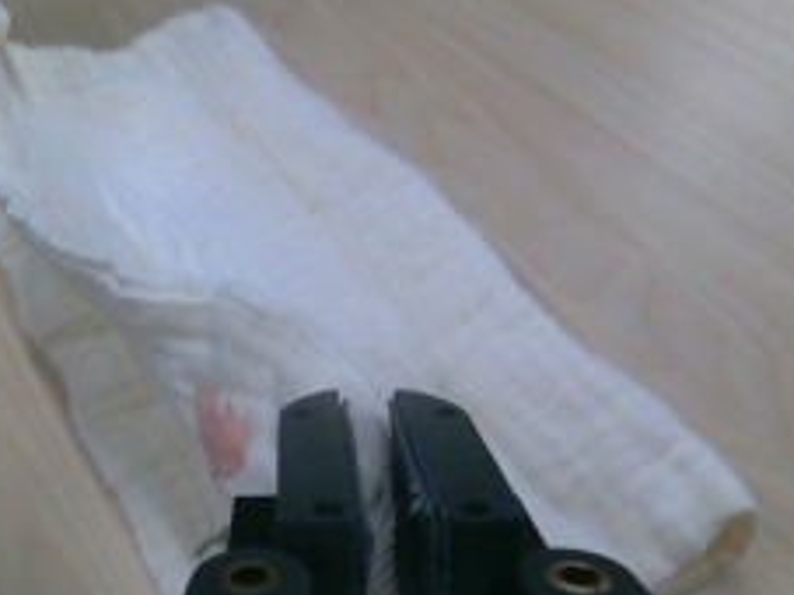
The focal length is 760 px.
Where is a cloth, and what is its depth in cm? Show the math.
Pixel: (292, 267)
Endpoints: (130, 524), (440, 196)
Size in pixels = √((440 - 130)² + (524 - 196)²) = 451 px
True size ≈ 12.8 cm
Distance from the camera = focal length × true size / size in pixels = 760 × 12.8 / 451 = 21.6 cm
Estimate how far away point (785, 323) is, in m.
0.20
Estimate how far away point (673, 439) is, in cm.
16.7
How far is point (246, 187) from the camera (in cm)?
24.6
